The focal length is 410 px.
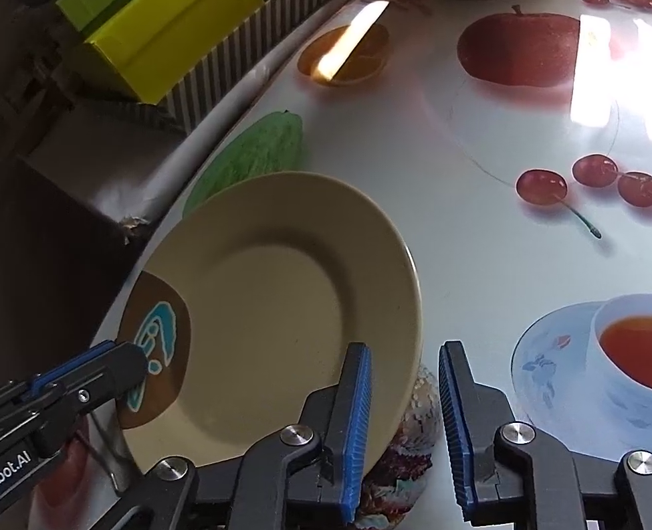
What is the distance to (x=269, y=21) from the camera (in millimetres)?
289

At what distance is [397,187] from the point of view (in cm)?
17.6

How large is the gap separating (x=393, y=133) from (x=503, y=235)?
0.261 ft

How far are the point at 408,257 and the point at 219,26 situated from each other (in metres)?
0.28

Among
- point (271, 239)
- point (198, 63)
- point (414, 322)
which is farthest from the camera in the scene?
point (198, 63)

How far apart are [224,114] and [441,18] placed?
0.17 meters

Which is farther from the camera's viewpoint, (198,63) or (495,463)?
(198,63)

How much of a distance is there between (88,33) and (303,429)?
338 mm

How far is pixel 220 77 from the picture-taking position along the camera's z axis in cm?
28.3

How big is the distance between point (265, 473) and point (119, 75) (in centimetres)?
30.5

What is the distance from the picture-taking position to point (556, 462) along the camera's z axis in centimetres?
6.3

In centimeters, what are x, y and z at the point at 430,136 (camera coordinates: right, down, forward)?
(4.8, -6.0, 18.1)

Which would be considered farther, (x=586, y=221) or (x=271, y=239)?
(x=271, y=239)

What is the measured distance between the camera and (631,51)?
0.504 feet

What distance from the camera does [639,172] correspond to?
0.13m

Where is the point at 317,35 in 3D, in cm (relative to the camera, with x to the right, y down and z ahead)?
(-1.2, -17.1, 27.6)

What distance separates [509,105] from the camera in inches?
6.71

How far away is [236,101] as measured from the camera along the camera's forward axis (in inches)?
11.67

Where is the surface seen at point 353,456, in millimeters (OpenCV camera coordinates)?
(4, 38, 76)

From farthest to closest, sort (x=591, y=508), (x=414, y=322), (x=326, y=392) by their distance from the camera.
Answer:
(x=414, y=322)
(x=326, y=392)
(x=591, y=508)

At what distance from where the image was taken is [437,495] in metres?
0.11
